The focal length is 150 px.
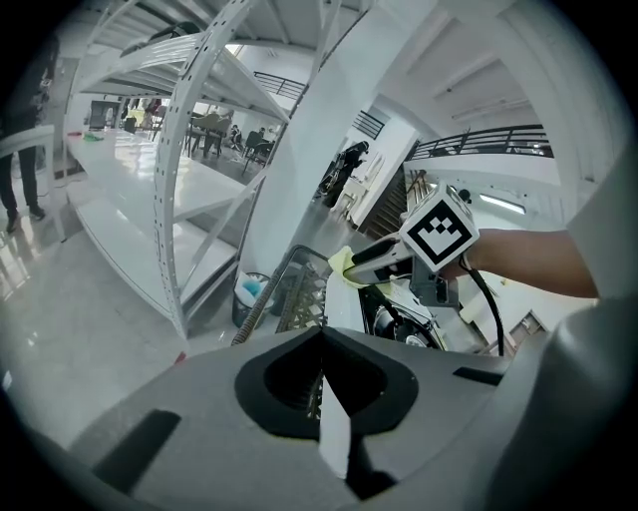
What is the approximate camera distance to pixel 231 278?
925mm

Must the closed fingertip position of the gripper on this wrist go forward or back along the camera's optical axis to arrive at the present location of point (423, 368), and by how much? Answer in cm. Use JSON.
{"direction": "back", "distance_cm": 6.1}

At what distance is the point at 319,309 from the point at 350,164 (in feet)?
10.185

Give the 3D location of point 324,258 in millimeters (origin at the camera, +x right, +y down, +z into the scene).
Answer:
(18, 22, 452)

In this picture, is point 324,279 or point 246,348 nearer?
point 246,348

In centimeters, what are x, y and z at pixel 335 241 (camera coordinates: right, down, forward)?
(22.6, -14.1, 199.1)

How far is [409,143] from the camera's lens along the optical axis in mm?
1962

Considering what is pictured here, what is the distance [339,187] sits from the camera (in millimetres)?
2884

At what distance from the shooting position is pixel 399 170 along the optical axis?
218.5 cm

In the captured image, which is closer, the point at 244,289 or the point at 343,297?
the point at 343,297

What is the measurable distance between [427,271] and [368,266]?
0.087 m

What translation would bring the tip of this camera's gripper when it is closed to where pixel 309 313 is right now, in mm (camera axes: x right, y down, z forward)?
(-25, 66, 164)

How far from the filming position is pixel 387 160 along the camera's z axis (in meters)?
2.447

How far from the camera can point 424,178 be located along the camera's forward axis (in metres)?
3.767

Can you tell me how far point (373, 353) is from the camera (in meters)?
0.066

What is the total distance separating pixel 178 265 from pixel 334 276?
0.829m

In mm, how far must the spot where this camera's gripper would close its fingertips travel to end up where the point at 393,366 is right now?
62

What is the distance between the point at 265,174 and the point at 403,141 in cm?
283.1

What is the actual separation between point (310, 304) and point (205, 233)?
1.012m

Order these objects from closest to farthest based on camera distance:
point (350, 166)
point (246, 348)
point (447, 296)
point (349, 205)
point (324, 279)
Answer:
point (246, 348)
point (447, 296)
point (324, 279)
point (350, 166)
point (349, 205)

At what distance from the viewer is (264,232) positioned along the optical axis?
73.1cm

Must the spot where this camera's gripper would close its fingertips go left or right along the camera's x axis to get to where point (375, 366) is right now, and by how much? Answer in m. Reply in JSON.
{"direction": "right", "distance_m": 0.018}

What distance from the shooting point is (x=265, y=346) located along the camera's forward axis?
7.3 centimetres

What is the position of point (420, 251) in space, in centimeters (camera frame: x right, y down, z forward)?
(11.3, -0.1, 14.8)

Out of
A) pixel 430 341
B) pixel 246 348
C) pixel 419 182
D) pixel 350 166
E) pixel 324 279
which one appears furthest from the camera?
pixel 419 182

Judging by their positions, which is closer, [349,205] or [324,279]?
[324,279]

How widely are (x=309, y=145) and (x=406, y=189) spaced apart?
4812mm
